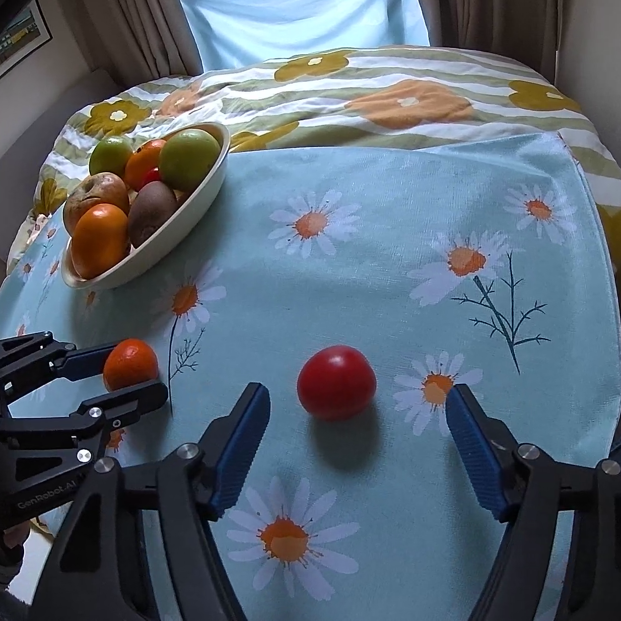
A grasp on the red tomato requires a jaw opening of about 0.034 meters.
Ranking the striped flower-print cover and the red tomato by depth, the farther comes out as the striped flower-print cover.
